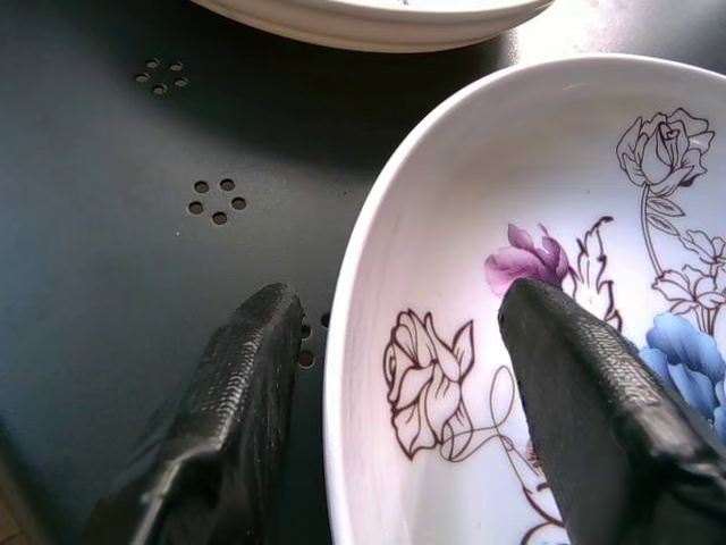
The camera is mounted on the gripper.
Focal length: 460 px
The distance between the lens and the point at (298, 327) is ten centimetres.
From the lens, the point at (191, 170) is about thirteen centimetres away.
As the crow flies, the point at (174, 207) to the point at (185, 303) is three centimetres.
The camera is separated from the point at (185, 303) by eleven centimetres.
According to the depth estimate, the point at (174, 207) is thirteen centimetres from the camera.
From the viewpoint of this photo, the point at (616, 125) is fifteen centimetres away.
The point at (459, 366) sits twelve centimetres from the camera.
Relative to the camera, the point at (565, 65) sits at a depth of thirteen centimetres.
